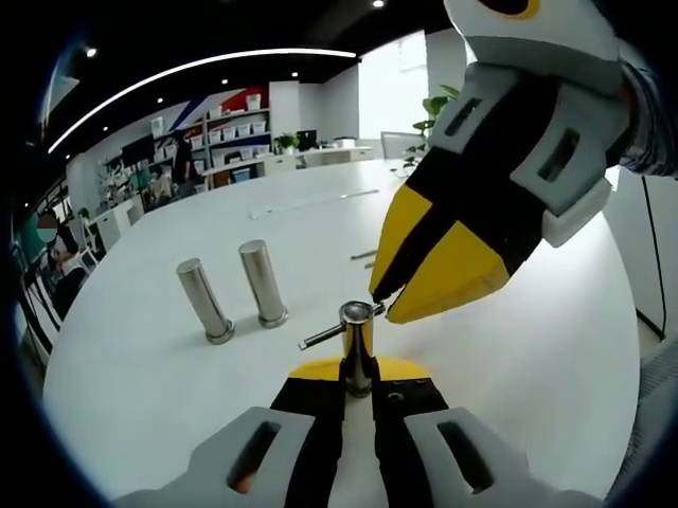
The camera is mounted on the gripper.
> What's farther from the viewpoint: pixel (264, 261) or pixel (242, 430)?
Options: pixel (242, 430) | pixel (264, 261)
pixel (264, 261)
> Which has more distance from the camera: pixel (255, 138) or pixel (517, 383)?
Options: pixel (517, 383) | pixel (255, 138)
pixel (255, 138)
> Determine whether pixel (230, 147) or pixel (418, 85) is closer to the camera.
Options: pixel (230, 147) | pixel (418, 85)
pixel (418, 85)
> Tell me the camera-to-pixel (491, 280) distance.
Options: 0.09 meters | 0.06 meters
0.06 meters
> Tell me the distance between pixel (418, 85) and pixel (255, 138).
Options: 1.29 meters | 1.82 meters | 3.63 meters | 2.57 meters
3.63 meters
